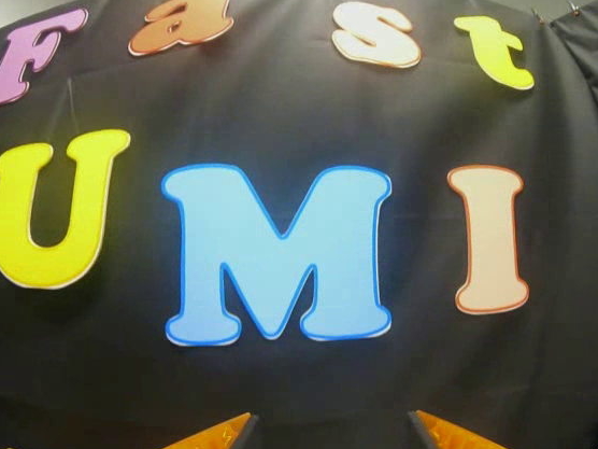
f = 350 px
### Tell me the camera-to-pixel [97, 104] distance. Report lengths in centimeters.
Around 53.6 cm.

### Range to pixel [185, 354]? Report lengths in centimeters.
Maybe 46.8 cm.

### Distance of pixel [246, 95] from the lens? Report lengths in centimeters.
It's roughly 56.3 cm from the lens.

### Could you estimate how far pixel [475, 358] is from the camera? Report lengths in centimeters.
Its depth is about 49.9 cm.

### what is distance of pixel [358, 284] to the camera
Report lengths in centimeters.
That's 50.9 cm.

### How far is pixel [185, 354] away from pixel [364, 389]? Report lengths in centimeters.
About 28.9 cm.

